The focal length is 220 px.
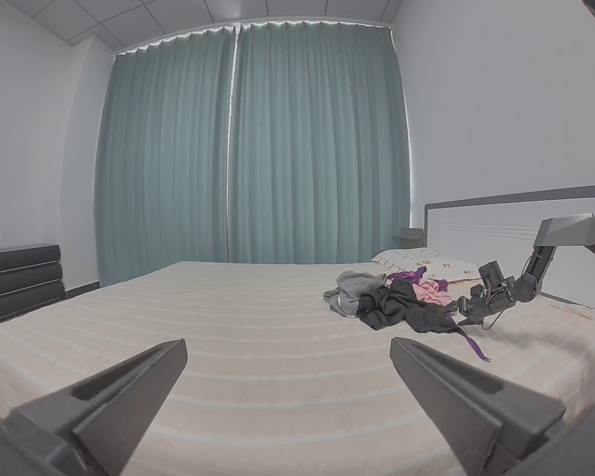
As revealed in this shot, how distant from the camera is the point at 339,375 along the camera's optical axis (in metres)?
0.417

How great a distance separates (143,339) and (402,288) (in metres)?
0.837

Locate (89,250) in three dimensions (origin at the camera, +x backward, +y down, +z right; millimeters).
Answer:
(-1894, 148, -2310)

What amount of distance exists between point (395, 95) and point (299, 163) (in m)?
1.222

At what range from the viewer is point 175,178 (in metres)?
1.924

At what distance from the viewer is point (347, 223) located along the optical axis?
1.991 meters

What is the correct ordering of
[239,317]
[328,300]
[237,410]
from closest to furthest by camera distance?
1. [237,410]
2. [239,317]
3. [328,300]

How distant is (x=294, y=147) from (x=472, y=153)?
1.403 metres

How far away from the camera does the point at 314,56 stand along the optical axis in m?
1.844

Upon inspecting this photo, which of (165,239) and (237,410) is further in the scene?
(165,239)

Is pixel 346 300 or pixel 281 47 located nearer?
pixel 346 300

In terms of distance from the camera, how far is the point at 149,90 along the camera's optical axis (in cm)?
184.1

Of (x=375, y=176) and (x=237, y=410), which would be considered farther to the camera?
(x=375, y=176)

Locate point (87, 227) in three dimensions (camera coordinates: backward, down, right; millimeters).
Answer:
(-1845, -115, -2298)

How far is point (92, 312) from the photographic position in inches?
22.85

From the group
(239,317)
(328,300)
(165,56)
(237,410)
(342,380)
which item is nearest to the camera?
(237,410)

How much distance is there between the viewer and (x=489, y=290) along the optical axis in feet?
1.480

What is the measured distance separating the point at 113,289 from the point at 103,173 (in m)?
1.935

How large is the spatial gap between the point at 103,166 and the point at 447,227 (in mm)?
3315

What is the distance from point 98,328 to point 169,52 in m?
2.829

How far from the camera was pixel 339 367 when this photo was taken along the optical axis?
446 millimetres

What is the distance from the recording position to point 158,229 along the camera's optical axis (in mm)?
1964

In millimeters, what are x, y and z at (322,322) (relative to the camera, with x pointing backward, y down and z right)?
(-666, 263, 79)
